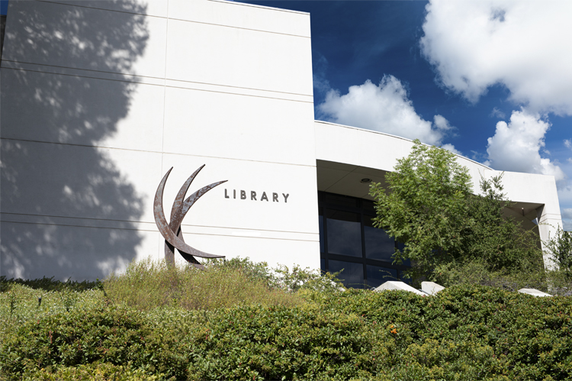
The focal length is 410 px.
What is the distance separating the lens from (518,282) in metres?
13.1

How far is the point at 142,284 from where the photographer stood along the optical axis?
26.3 feet

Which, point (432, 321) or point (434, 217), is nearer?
point (432, 321)

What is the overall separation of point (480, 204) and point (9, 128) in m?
16.9

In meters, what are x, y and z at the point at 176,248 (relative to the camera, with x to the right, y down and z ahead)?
(-2.83, 1.50, 10.71)

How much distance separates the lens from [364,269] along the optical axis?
61.0 ft

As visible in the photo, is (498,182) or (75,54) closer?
(75,54)

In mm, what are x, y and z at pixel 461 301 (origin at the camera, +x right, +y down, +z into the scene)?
(3091, 1944, 7289)

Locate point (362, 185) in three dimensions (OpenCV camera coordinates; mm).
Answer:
(3435, -239, 18578)

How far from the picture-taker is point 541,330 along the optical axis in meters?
6.21

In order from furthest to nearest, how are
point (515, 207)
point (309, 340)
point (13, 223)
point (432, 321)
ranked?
point (515, 207)
point (13, 223)
point (432, 321)
point (309, 340)

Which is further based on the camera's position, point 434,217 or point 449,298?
point 434,217

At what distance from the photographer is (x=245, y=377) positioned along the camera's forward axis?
4.54m

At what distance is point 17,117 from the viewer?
1191 centimetres

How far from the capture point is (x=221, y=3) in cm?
1427

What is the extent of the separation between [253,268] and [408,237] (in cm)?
650

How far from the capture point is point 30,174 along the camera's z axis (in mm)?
11586

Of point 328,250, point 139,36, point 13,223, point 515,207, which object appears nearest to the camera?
point 13,223

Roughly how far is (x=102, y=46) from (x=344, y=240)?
12220 millimetres

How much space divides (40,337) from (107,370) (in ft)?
3.19

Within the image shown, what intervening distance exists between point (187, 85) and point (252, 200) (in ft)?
14.0

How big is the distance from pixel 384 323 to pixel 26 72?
482 inches

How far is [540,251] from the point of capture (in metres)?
16.6
